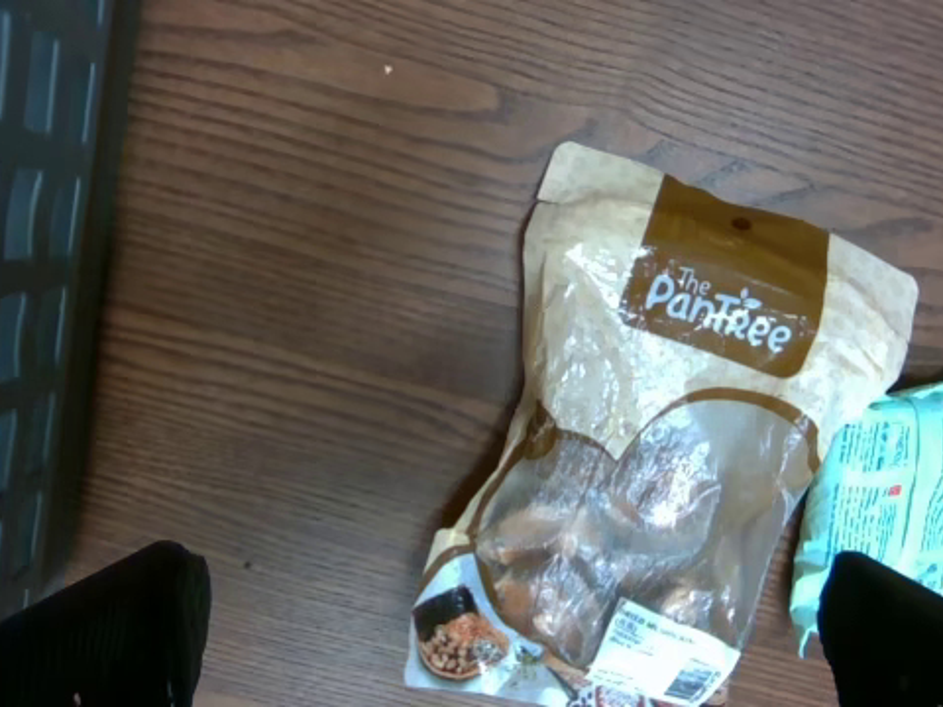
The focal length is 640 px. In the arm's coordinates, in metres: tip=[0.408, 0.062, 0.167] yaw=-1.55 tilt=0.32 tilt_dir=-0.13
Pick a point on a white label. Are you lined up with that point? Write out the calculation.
White label: pixel (665, 660)
Spot straight below the gripper: (484, 380)
Gap right in the picture ≈ 0.070 m
Gap up in the picture ≈ -0.104 m
Picture right, in the arm's axes = (cos(yaw), sin(yaw)) = (cos(-1.55), sin(-1.55)) = (0.021, -1.000)
Picture up, in the arm's axes = (-sin(yaw), cos(yaw)) = (1.000, 0.021)
Move = gap right × picture right + gap up × picture up = 0.070 × (0.021, -1.000) + (-0.104) × (1.000, 0.021) = (-0.103, -0.072) m
Goal = tip + move = (0.408, 0.062) + (-0.103, -0.072) = (0.305, -0.010) m
Distance to move = √((-0.103)² + (-0.072)²) = 0.126 m
Lined up (within 0.02 m)? 0.126 ≥ 0.02, so no
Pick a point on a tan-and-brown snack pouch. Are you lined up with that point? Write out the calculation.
Tan-and-brown snack pouch: pixel (716, 326)
Spot straight below the gripper: (484, 380)
Gap right in the picture ≈ 0.084 m
Gap up in the picture ≈ 0.026 m
Picture right, in the arm's axes = (cos(yaw), sin(yaw)) = (cos(-1.55), sin(-1.55)) = (0.021, -1.000)
Picture up, in the arm's axes = (-sin(yaw), cos(yaw)) = (1.000, 0.021)
Move = gap right × picture right + gap up × picture up = 0.084 × (0.021, -1.000) + 0.026 × (1.000, 0.021) = (0.028, -0.083) m
Goal = tip + move = (0.408, 0.062) + (0.028, -0.083) = (0.436, -0.021) m
Distance to move = √(0.028² + (-0.083)²) = 0.088 m
Lined up (within 0.02 m)? 0.088 ≥ 0.02, so no
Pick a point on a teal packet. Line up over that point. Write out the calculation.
Teal packet: pixel (904, 497)
Spot straight below the gripper: (484, 380)
Gap right in the picture ≈ 0.168 m
Gap up in the picture ≈ -0.043 m
Picture right, in the arm's axes = (cos(yaw), sin(yaw)) = (cos(-1.55), sin(-1.55)) = (0.021, -1.000)
Picture up, in the arm's axes = (-sin(yaw), cos(yaw)) = (1.000, 0.021)
Move = gap right × picture right + gap up × picture up = 0.168 × (0.021, -1.000) + (-0.043) × (1.000, 0.021) = (-0.039, -0.169) m
Goal = tip + move = (0.408, 0.062) + (-0.039, -0.169) = (0.369, -0.107) m
Distance to move = √((-0.039)² + (-0.169)²) = 0.173 m
Lined up before the move (within 0.02 m)? 0.173 ≥ 0.02, so no
